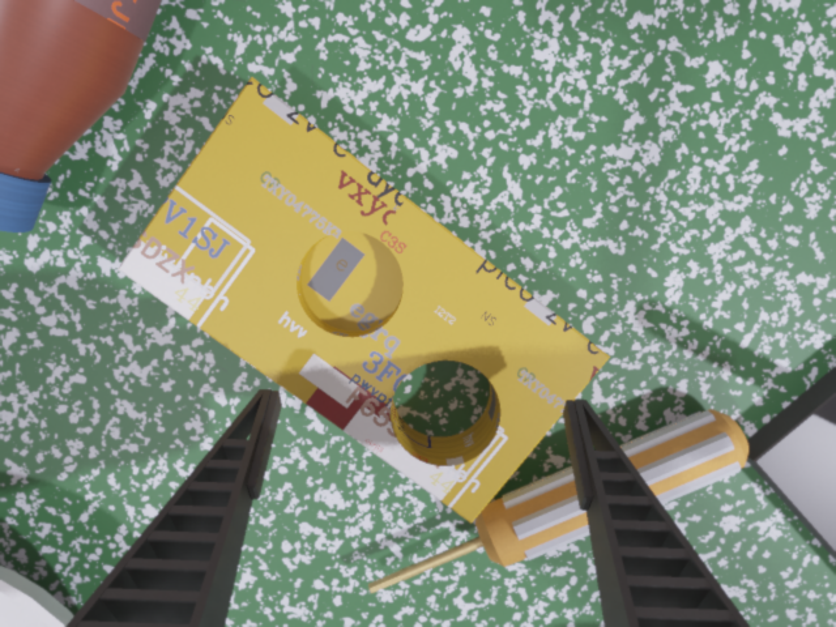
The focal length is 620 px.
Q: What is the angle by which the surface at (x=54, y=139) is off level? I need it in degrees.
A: 78
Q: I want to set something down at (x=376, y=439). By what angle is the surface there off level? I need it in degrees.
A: 0
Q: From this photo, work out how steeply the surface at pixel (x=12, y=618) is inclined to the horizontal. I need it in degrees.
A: 0
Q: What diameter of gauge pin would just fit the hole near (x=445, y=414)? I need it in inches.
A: 1
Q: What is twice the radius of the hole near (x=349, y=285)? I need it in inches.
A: 1
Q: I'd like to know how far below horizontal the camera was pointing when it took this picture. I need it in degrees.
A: 81
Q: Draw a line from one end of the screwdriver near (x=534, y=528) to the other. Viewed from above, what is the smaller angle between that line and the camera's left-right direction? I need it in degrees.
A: 24
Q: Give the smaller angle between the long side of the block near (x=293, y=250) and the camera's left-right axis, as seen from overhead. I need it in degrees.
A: 38
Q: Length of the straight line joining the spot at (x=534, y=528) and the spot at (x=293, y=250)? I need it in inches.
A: 4
